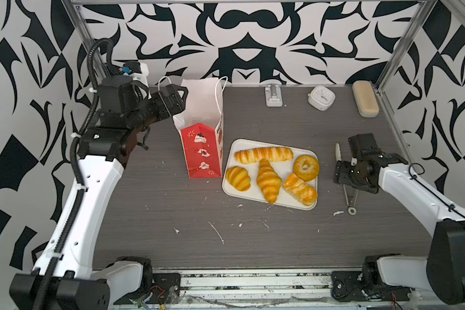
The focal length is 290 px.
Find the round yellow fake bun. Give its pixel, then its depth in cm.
(239, 178), 90.8 cm
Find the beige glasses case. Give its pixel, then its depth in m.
(366, 103), 1.125 m
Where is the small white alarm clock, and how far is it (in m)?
(321, 97), 1.153 m
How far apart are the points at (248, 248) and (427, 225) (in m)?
0.481
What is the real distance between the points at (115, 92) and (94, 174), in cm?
14.6
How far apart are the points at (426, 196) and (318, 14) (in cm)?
72.7
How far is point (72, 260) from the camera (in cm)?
39.0
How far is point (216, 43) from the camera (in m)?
1.119
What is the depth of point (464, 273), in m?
0.420
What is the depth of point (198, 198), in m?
0.918
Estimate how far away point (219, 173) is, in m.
0.946
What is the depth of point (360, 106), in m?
1.126
